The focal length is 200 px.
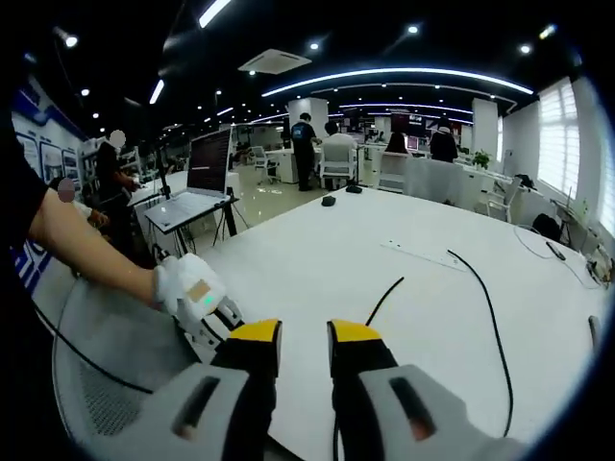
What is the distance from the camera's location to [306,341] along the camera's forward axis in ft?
1.097

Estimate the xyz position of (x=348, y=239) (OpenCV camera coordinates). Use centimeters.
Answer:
(13.5, 2.3, 66.4)

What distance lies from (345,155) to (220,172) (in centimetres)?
235.4

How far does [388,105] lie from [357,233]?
561.2 cm

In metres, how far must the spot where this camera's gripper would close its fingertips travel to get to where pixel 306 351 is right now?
0.240

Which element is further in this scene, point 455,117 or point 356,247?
point 455,117

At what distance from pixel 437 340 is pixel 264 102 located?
637.9 centimetres

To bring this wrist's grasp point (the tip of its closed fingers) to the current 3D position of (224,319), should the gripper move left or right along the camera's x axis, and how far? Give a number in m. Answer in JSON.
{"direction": "left", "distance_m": 0.121}

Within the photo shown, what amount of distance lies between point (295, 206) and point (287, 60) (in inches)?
105.38

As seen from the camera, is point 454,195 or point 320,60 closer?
point 454,195

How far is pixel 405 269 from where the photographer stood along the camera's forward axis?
497 millimetres

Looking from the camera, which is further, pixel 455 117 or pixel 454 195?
pixel 455 117

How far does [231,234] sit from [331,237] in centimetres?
45.2

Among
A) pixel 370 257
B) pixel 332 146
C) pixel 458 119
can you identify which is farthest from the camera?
pixel 458 119

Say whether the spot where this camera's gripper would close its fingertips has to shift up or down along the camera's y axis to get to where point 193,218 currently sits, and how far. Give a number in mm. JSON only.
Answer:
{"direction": "up", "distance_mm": 105}

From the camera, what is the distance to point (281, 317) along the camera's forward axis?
39.0cm

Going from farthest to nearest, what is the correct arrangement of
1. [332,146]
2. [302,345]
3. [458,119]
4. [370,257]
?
[458,119], [332,146], [370,257], [302,345]

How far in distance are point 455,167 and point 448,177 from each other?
9.1 centimetres

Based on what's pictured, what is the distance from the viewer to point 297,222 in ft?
2.655

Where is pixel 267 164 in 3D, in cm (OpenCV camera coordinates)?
(-97.8, -167.4, 472.8)

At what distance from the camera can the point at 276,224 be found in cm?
80.6

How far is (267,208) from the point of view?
3.256m

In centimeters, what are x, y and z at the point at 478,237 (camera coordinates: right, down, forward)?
(68.3, 2.0, 60.0)

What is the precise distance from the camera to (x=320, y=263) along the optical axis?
0.554 m

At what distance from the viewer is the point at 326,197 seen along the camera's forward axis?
980 mm

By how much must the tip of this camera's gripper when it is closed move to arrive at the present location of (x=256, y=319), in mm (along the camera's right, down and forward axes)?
(-111, 118, 259)

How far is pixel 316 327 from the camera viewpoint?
36.1 cm
